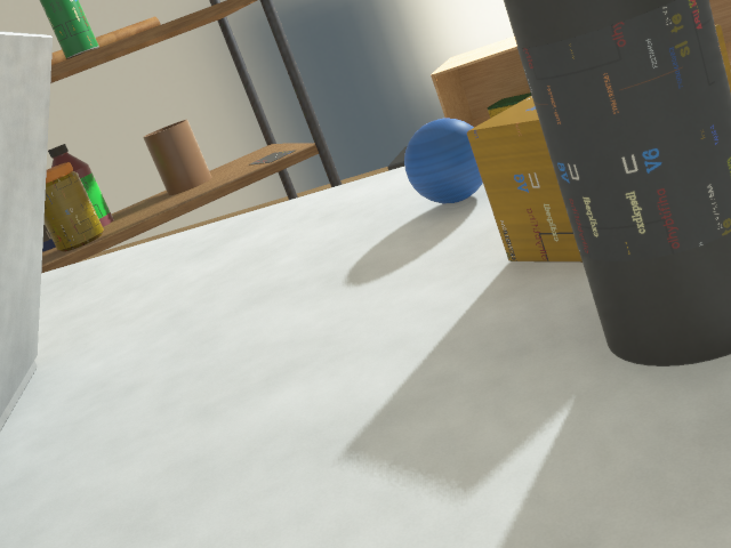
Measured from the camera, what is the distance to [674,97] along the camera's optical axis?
26.5 centimetres

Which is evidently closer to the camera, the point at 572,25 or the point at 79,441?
the point at 572,25

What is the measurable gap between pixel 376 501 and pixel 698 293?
0.124 metres

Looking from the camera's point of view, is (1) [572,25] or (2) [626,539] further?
(1) [572,25]

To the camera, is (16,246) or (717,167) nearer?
(717,167)

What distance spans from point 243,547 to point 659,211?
17.2 cm

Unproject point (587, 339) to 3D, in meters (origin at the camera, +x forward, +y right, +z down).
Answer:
(0.336, 0.085, 0.025)

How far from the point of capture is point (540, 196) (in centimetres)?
41.0

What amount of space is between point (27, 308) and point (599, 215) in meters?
0.380

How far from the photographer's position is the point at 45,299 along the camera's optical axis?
78.6 cm

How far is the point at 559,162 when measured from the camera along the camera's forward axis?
0.963 ft

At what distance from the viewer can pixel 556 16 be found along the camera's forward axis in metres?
0.264

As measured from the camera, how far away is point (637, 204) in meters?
0.278

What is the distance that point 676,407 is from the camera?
27.3 centimetres

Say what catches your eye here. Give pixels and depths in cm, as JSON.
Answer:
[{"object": "ball", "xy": [442, 161], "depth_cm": 55.8}]

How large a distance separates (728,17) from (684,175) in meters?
1.766

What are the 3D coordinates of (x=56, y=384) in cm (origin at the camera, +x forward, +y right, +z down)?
(52.9, -19.0, 6.8)

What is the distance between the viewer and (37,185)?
0.527m
